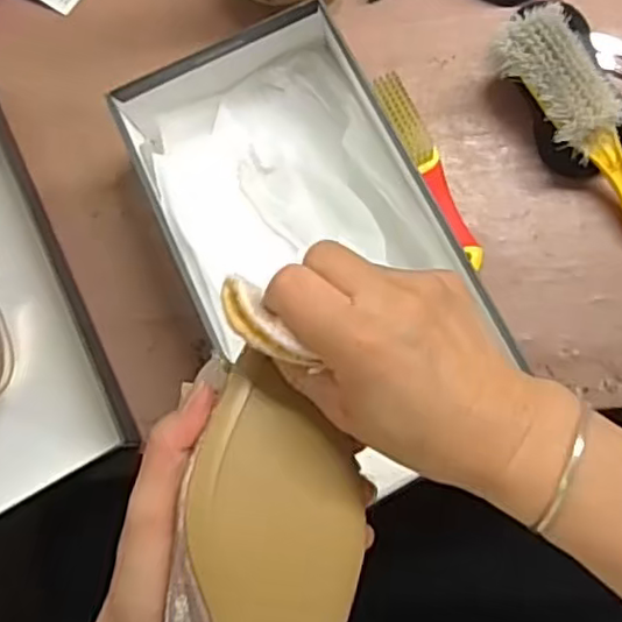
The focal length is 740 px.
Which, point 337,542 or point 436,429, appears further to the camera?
point 337,542

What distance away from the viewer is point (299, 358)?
31.5cm

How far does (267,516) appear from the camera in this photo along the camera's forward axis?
1.091 ft

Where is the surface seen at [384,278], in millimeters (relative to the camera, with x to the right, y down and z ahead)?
(32, -15, 314)

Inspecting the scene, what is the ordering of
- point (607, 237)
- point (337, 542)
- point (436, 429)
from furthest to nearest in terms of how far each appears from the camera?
point (607, 237) > point (337, 542) > point (436, 429)

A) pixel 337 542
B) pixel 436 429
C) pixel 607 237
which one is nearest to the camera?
pixel 436 429

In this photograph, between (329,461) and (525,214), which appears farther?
(525,214)

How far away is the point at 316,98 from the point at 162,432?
0.915ft

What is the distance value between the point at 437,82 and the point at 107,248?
0.905 feet

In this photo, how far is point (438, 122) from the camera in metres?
0.537

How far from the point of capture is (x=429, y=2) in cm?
54.6

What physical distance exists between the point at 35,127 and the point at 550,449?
46.3 centimetres

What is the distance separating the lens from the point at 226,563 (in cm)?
32.5

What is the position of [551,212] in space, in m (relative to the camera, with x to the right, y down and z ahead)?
(0.174, -0.071, 0.521)

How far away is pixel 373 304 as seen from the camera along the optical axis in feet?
1.008

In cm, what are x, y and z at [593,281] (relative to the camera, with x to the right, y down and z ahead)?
(19.7, -2.2, 50.9)

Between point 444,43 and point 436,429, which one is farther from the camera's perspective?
point 444,43

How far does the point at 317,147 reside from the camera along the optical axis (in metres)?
0.520

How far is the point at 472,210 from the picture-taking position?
52.6 cm

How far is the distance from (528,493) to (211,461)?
0.422 feet

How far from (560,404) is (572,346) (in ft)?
0.682

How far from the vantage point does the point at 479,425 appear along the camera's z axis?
305 millimetres

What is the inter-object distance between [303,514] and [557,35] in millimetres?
339
